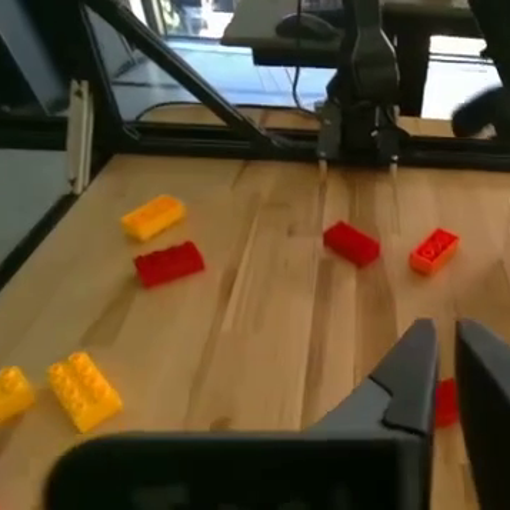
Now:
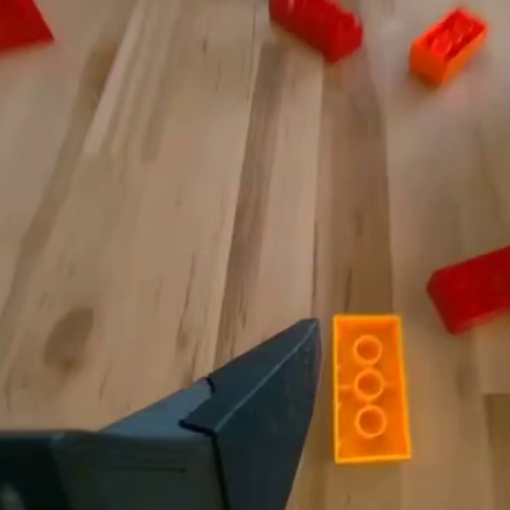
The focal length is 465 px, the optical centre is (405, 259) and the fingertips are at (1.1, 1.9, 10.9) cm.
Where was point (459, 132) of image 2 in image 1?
[442, 303]
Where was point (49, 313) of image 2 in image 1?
[206, 421]
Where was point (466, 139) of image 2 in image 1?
[447, 307]
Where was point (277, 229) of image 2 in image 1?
[331, 370]
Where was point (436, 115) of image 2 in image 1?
[428, 294]
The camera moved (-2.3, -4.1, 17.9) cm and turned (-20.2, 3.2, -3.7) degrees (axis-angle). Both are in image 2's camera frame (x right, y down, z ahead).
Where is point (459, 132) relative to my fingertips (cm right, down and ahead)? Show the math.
Same point in image 1: (442, 303)
Lens distortion: small
Corrected for the turn = (442, 303) rotated by (20.2, -3.2, 3.7) degrees = (419, 138)
Parallax in x = 419 - 459 = -40 px
Pixels from centre = 419 - 405 = 14 px
Depth = (focal length × move right - pixels from centre × move ahead) / parallax = (465 × (-2.3) - 14 × 17.9) / (-40) = (-1069.5 - 250.6) / (-40) = -1320.1 / (-40) = 33.0 cm
Right of the camera = (x - centre x) × depth / focal length = (459 - 405) × 33.0 / 465 = 3.8 cm
Down from the camera = (y - centre y) × depth / focal length = (132 - 259) × 33.0 / 465 = -9.0 cm
Offset = (right, down, depth) - fingertips = (3.8, -9.0, 33.0) - (1.1, 1.9, 10.9) = (2.7, -10.9, 22.1) cm
Between the fingers? no
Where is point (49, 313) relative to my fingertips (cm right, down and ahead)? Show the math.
Same point in image 1: (206, 421)
Lens distortion: small
Corrected for the turn = (206, 421) rotated by (20.2, -3.2, 3.7) degrees = (181, 239)
Parallax in x = 181 - 49 = 132 px
Pixels from centre = 181 - 405 = -224 px
Depth = (focal length × move right - pixels from centre × move ahead) / parallax = (465 × (-2.3) - (-224) × 17.9) / 132 = (-1069.5 - (-4009.6)) / 132 = 2940.1 / 132 = 22.3 cm
Right of the camera ≈ -17.4 cm
Down from the camera ≈ 2.6 cm
Offset = (right, down, depth) - fingertips = (-17.4, 2.6, 22.3) - (1.1, 1.9, 10.9) = (-18.5, 0.7, 11.4) cm
Between the fingers? no
